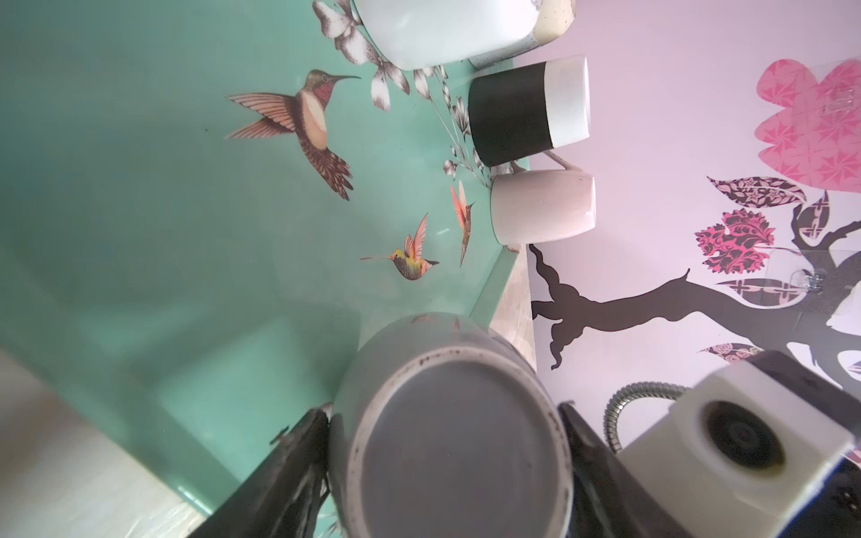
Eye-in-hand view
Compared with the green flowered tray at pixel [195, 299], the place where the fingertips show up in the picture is lower.
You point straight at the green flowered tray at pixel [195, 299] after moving 82 millimetres to the left and 28 millimetres up.
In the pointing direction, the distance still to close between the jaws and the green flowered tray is 26 millimetres.
